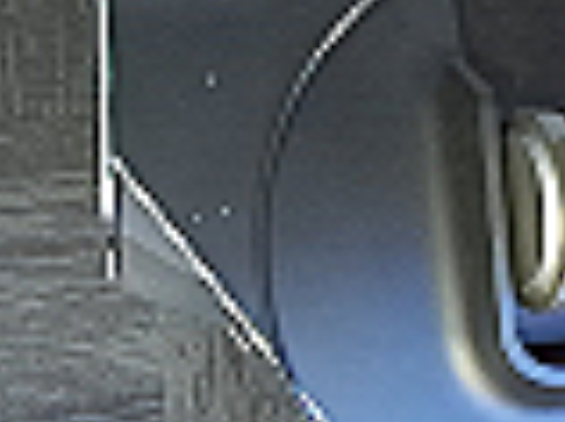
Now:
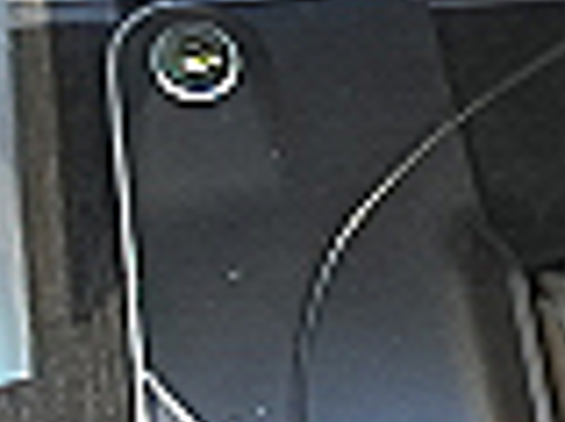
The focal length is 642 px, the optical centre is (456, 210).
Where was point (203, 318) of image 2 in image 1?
[175, 116]
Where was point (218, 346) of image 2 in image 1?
[187, 145]
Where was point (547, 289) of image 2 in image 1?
[516, 120]
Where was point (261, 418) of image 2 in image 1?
[225, 218]
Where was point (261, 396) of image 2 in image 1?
[226, 196]
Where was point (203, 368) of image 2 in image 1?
[172, 163]
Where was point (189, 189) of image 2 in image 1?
out of view
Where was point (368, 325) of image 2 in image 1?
[337, 145]
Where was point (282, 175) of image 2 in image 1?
out of view
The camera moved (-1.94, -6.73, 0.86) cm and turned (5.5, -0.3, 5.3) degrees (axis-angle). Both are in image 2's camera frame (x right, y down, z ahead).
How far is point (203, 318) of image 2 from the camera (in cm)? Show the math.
Match in image 1: (175, 116)
Lens distortion: small
Corrected for the turn = (175, 116) rotated by (-5.5, 0.3, -5.3) degrees = (176, 204)
Shift in y = 204 - 318 = -114 px
Pixels from centre = 204 - 210 = -6 px
Depth = (focal length × move down - pixels from centre × move ahead) / shift = (642 × (-6.73) - (-6) × 0.86) / (-114) = (-4320.66 - (-5.16)) / (-114) = -4315.5 / (-114) = 37.9 cm
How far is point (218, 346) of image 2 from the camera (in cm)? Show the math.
Match in image 1: (187, 145)
Lens distortion: small
Corrected for the turn = (187, 145) rotated by (-5.5, 0.3, -5.3) degrees = (190, 232)
Shift in y = 232 - 346 = -114 px
Pixels from centre = 232 - 210 = 22 px
Depth = (focal length × move down - pixels from centre × move ahead) / shift = (642 × (-6.73) - 22 × 0.86) / (-114) = (-4320.66 - 18.92) / (-114) = -4339.58 / (-114) = 38.1 cm
